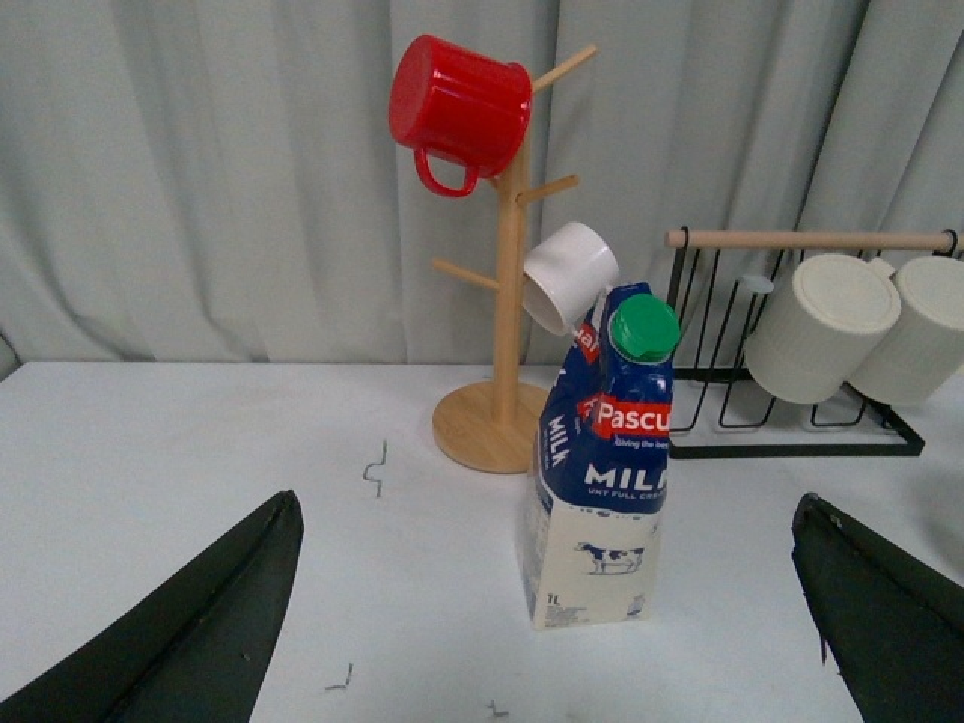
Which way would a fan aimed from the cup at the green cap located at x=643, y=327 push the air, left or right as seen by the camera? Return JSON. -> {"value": "right"}
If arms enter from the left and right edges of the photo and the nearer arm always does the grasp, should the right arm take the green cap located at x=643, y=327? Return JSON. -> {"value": "yes"}
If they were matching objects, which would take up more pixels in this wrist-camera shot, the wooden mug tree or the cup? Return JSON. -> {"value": "the cup"}
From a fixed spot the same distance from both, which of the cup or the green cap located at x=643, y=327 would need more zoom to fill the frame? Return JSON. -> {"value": "the green cap"}
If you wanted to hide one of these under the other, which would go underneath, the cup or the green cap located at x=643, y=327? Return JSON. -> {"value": "the green cap"}
